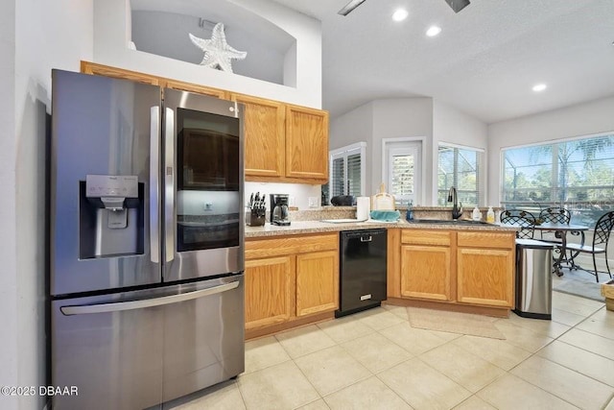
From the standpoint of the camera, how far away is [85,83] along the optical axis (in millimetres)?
1133

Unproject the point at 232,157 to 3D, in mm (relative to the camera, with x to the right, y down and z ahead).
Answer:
(-458, -290, 1497)

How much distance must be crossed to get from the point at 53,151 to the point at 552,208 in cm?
691

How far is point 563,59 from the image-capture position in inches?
128

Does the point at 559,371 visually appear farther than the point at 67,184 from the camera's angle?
Yes

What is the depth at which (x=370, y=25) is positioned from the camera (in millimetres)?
2760

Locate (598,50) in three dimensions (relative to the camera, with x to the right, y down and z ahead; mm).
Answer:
(3643, -1932, 3039)

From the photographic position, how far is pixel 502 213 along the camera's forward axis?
4859mm

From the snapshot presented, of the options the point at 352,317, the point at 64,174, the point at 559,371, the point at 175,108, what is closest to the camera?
the point at 64,174

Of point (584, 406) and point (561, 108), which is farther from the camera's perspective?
point (561, 108)

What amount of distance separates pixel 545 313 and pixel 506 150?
4525 mm

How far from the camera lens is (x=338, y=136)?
579 cm

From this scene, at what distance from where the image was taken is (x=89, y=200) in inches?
46.1

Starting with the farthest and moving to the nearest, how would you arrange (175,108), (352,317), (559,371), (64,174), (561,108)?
(561,108)
(352,317)
(559,371)
(175,108)
(64,174)

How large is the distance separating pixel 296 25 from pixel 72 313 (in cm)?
310

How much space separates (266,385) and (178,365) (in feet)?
1.77

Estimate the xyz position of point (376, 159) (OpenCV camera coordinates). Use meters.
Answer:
(1.36, -0.88, 4.75)

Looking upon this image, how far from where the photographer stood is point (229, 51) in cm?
249

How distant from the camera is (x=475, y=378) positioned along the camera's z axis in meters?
1.55

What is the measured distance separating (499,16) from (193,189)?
3.51 m

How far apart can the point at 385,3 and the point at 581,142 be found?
497cm

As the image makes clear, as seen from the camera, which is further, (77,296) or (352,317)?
(352,317)

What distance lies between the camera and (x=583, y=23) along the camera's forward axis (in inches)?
103
